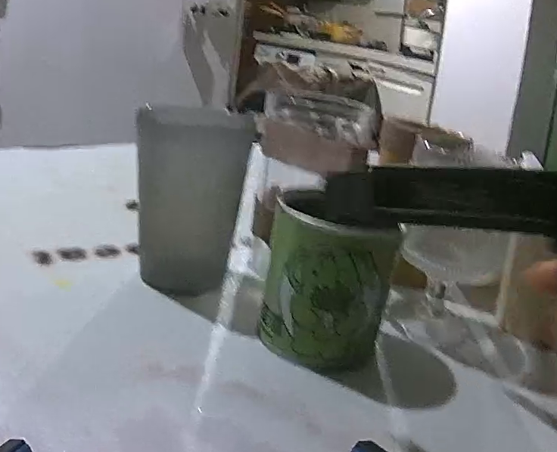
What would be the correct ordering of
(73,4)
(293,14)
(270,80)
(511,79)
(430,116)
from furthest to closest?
(293,14), (430,116), (511,79), (270,80), (73,4)

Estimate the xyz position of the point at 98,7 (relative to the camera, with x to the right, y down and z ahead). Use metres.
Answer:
(-0.387, -0.512, 1.171)

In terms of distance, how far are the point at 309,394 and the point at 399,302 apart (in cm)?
14.2

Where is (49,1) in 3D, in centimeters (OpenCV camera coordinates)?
(-48.2, -52.1, 111.3)

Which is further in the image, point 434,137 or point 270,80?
point 270,80

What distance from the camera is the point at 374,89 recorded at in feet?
5.09

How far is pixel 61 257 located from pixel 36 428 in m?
0.18

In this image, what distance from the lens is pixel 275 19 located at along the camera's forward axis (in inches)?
133.95

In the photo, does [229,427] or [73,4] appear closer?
[229,427]

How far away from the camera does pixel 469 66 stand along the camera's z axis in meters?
1.99

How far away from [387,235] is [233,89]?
120.2 centimetres

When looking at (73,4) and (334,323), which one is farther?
(73,4)

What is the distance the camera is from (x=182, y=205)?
0.33m

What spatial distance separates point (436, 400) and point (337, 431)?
70 millimetres

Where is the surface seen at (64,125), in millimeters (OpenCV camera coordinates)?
(-485, -245, 1231)

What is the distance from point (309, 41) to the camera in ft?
9.65

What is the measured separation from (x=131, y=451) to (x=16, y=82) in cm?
114.3

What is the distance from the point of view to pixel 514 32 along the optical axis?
5.871ft

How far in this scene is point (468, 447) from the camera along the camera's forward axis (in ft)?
0.83

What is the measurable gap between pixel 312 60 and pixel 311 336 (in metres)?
2.78

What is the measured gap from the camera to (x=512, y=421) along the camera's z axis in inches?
11.05

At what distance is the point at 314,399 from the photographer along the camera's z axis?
27.3 cm

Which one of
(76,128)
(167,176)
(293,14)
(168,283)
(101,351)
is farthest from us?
(293,14)
